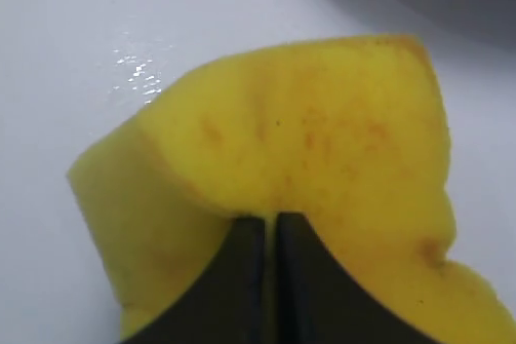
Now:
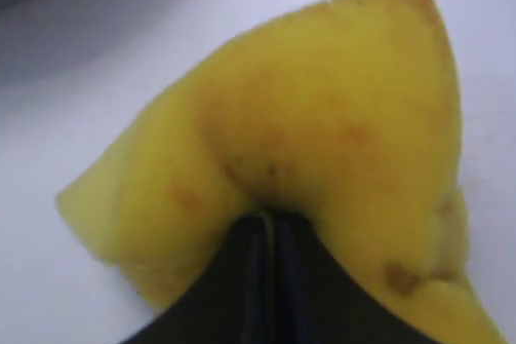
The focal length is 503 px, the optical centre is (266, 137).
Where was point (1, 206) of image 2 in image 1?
out of view
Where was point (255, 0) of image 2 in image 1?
out of view
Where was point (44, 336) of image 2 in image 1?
out of view
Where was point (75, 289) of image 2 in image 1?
out of view
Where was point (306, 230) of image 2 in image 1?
on the gripper
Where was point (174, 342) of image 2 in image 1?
on the gripper
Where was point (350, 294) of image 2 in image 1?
on the gripper
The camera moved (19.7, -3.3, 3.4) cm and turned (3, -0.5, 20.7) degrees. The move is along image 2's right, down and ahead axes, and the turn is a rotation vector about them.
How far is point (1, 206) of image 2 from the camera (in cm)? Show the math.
Same point in image 1: out of view, so can't triangulate
Depth ~ 16.9 cm
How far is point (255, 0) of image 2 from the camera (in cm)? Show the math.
Same point in image 1: out of view, so can't triangulate
Depth ~ 16.2 cm
